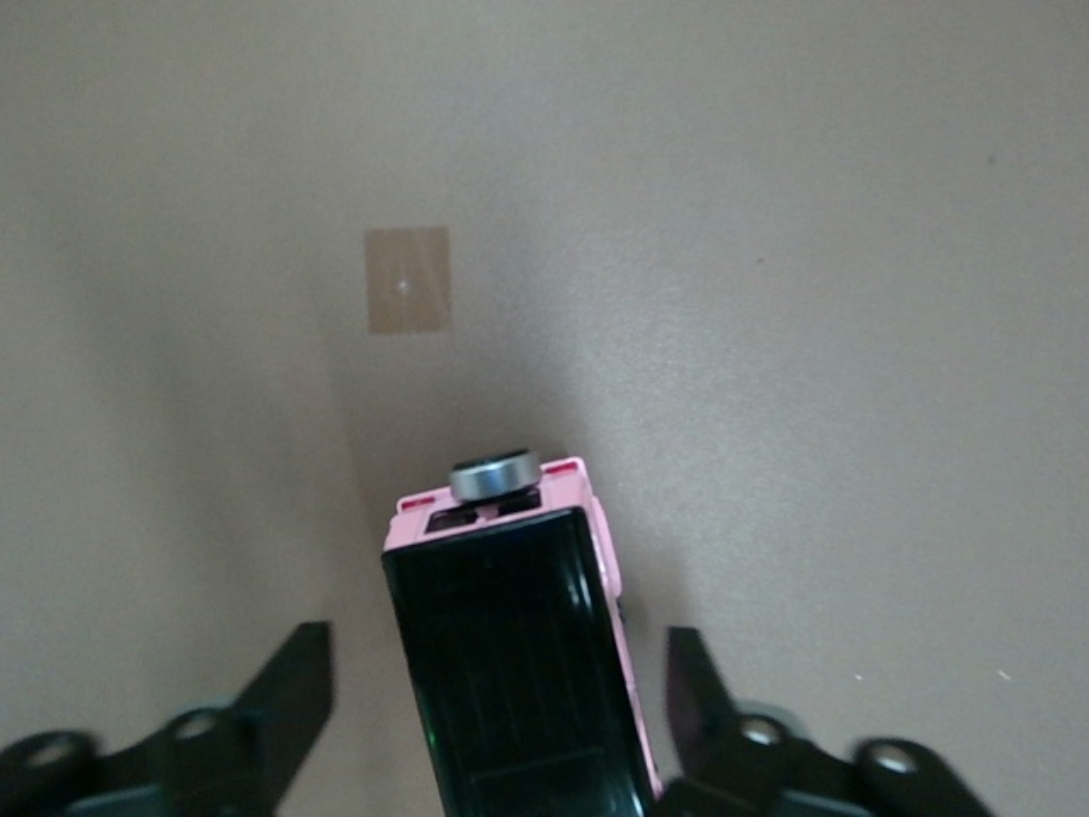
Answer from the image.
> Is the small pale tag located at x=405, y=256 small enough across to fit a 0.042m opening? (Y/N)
Y
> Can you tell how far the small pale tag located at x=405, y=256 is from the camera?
about 0.183m
